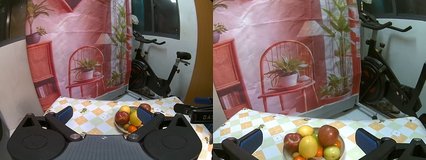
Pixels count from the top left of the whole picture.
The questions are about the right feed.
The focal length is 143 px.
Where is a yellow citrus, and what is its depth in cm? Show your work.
Position in the image: (308, 146)
Edge pixels: (299, 142), (317, 152)
Size in pixels = √((317 - 299)² + (152 - 142)²) = 21 px
Real size ≈ 5.5 cm
Depth = focal length × real size / size in pixels = 143 × 5.5 / 21 = 37.5 cm
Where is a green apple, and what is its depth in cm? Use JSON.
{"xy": [331, 153], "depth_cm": 37.3}
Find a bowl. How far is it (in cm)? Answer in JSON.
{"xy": [342, 145], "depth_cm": 41.3}
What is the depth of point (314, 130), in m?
0.484
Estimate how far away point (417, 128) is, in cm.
43.3
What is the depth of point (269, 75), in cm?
94.6
